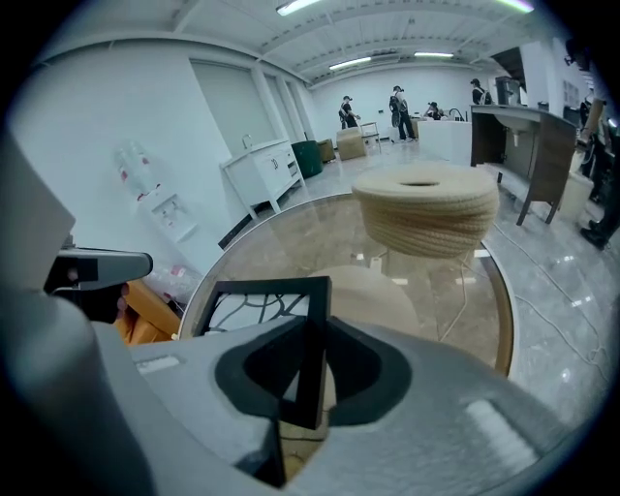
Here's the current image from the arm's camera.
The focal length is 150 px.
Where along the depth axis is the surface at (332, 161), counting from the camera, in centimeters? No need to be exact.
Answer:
341 centimeters
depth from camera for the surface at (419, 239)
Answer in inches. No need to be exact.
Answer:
7 inches
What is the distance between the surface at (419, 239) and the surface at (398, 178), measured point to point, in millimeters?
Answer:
113 millimeters
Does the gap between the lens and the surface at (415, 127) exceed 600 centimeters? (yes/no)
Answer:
no
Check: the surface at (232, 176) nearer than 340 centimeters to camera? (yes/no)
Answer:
yes
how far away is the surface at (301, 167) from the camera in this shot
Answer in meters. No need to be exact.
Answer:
2.63 meters
